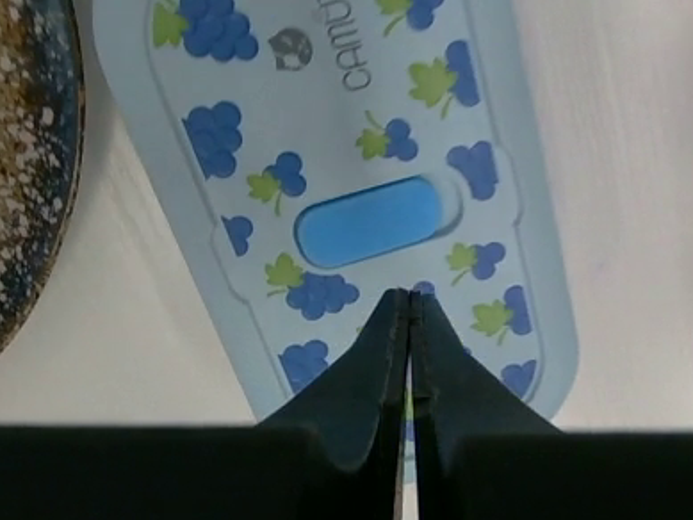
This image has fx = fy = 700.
Question: How far is the point at (145,380) located from the point at (474,66) in mm?
Answer: The point at (145,380) and the point at (474,66) are 169 mm apart.

Question: From this vantage point, how far off is the point at (146,292) in mm?
Answer: The point at (146,292) appears at a camera distance of 251 mm.

Question: Quick one: depth of the point at (18,11) in mm?
Answer: The depth of the point at (18,11) is 198 mm.

Question: What's the distance from my viewpoint to the point at (8,125) in mm?
Answer: In this image, the depth of the point at (8,125) is roughly 214 mm.

